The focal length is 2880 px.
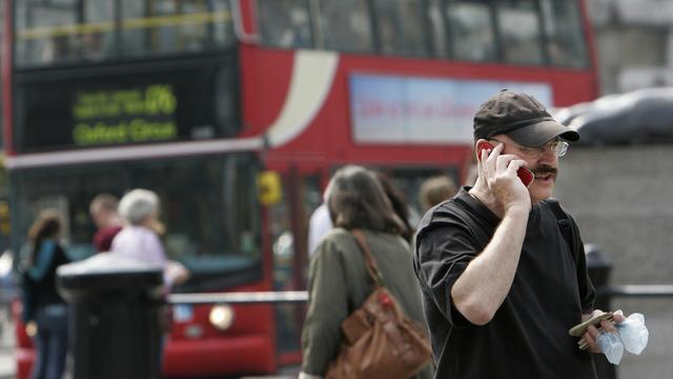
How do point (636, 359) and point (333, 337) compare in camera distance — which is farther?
point (636, 359)

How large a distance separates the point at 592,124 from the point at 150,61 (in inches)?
418

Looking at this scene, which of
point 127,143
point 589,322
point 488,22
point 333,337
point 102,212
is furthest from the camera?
point 488,22

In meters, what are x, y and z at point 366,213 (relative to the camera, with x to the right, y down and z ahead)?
(0.10, 0.08, 10.10)

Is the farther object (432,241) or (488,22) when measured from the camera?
(488,22)

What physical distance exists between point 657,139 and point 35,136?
36.0 feet

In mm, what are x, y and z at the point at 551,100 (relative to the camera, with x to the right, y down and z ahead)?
(2277, -941, 30537)

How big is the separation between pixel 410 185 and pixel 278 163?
261cm

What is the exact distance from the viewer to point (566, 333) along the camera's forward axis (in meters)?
5.96

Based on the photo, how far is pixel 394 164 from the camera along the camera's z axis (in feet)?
89.8

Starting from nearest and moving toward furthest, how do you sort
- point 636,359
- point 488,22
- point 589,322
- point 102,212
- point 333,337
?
1. point 589,322
2. point 333,337
3. point 636,359
4. point 102,212
5. point 488,22

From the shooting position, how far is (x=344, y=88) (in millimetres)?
26866

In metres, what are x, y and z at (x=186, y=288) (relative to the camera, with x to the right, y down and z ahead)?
(-1.30, 0.86, 25.03)

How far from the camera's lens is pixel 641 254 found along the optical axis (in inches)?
590

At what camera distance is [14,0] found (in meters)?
26.1

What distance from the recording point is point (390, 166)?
27299 mm

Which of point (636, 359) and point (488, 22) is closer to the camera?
point (636, 359)

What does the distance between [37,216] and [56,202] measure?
21cm

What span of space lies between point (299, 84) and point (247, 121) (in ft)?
4.46

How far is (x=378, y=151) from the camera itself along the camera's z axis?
89.2 feet

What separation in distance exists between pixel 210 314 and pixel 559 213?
59.3 ft

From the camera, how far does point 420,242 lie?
6056mm

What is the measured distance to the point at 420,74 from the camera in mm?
28284
